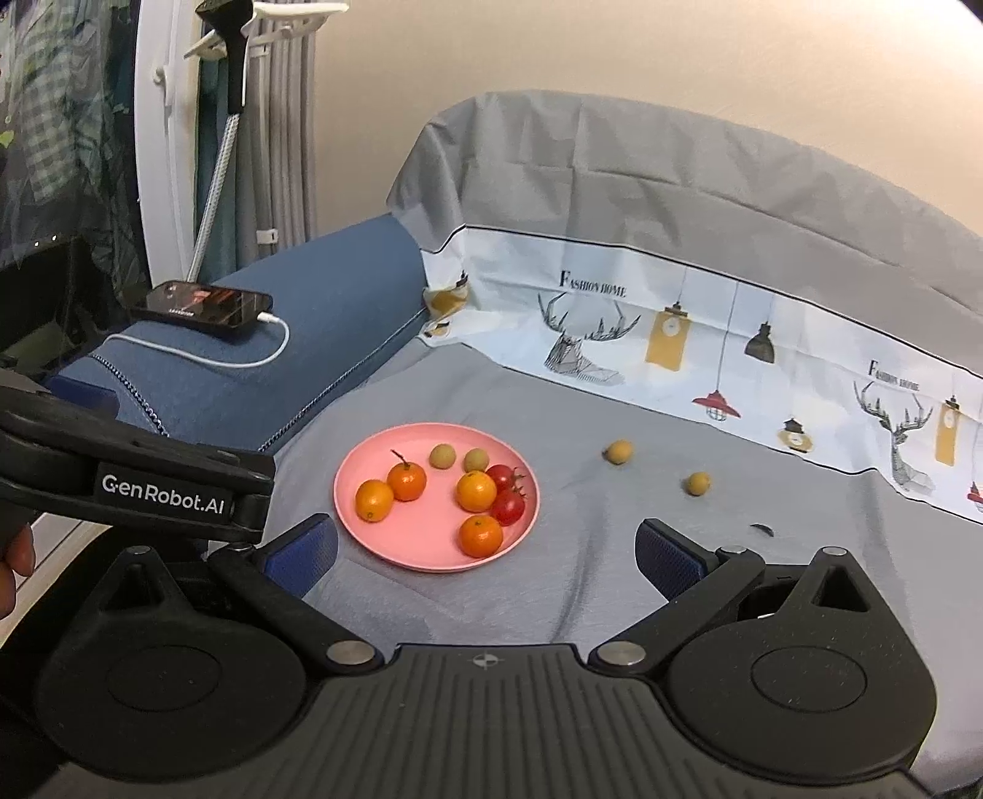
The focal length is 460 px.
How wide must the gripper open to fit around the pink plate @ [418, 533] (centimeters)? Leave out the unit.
19.7

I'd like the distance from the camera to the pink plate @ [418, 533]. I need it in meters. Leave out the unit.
0.411

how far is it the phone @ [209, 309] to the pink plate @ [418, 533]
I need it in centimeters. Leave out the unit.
30.4

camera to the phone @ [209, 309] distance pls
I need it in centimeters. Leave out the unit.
39.3

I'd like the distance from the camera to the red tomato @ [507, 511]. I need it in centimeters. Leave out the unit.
42.4

